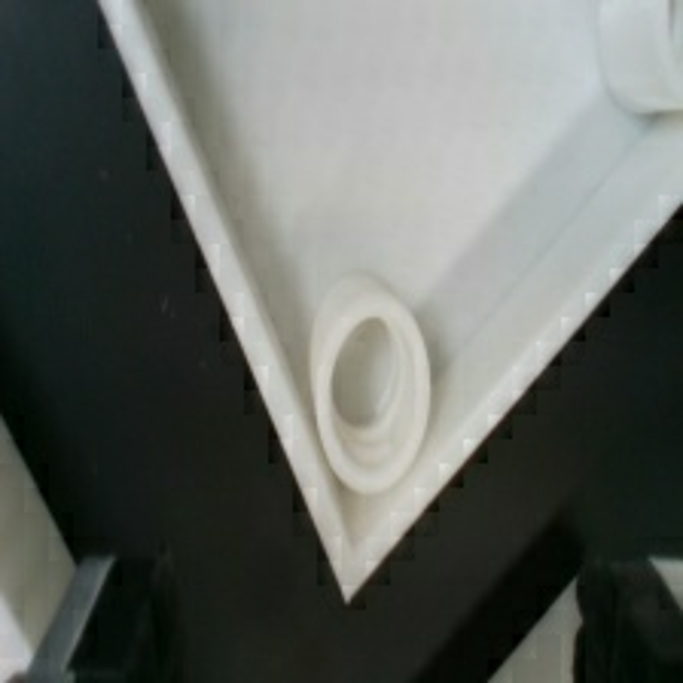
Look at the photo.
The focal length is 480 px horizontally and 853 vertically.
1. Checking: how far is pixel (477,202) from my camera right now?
0.160 meters.
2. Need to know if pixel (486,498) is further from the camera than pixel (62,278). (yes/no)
Yes.
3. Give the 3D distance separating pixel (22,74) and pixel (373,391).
0.115 meters.
